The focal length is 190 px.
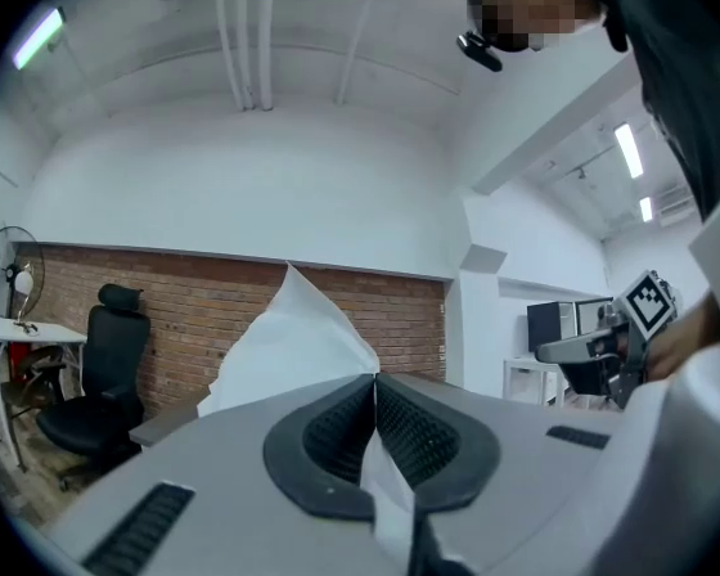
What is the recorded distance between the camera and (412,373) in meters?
1.24

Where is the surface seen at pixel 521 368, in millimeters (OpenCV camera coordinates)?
(1413, 724, 1319)

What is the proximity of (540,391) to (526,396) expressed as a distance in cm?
27.4

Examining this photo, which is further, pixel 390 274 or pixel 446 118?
pixel 446 118

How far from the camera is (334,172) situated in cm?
126.3

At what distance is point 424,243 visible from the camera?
52.27 inches

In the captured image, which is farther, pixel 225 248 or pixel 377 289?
pixel 377 289

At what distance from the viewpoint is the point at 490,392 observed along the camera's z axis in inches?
45.18

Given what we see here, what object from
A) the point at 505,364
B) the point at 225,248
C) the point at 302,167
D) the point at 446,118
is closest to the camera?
the point at 225,248

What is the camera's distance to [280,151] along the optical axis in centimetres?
120.1

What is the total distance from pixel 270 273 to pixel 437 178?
156.6cm

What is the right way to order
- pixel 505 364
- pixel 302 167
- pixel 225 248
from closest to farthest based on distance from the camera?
pixel 225 248, pixel 302 167, pixel 505 364

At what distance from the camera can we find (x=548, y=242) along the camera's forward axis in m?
1.78

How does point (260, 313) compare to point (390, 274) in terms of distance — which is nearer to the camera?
point (260, 313)

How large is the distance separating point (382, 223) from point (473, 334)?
3.321 ft

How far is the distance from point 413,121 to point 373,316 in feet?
6.66

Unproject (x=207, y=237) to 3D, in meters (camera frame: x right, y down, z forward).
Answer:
(-0.922, -0.301, 0.995)

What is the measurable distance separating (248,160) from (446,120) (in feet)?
6.23

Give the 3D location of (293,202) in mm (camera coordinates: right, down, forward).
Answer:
(-428, -544, 1155)

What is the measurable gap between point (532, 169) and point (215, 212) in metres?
3.51

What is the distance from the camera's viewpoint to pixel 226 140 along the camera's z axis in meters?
1.12

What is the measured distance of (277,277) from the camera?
1.19 meters

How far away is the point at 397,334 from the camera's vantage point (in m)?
1.29
